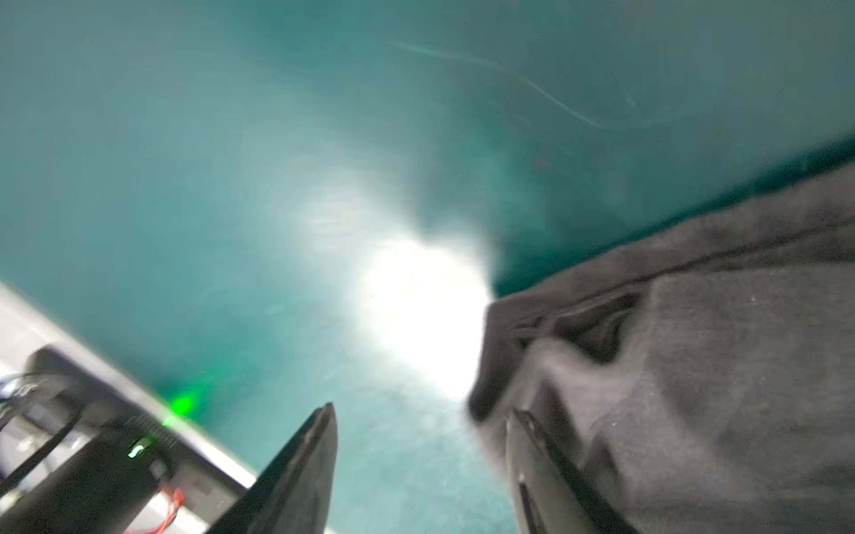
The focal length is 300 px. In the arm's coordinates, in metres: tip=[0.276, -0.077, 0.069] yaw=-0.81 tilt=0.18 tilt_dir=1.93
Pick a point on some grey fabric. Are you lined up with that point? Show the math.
Grey fabric: at (675, 357)
Spot straight below the gripper: (446, 317)
Error right in the image ≈ 0.103 m
Error up in the image ≈ -0.006 m
Image right, in the arm's axes = (cos(yaw), sin(yaw)) = (cos(-0.81), sin(-0.81)) = (0.689, -0.724)
Image up, in the arm's axes = (-sin(yaw), cos(yaw)) = (0.724, 0.689)
Move = error right × image right + error up × image up = 0.103 × (0.689, -0.724) + (-0.006) × (0.724, 0.689) = (0.067, -0.079) m
Goal = tip + move = (0.276, -0.077) + (0.067, -0.079) = (0.343, -0.156) m
Distance to move = √(0.067² + (-0.079)²) = 0.104 m
Lined up (within 0.02 m)? 0.104 ≥ 0.02, so no
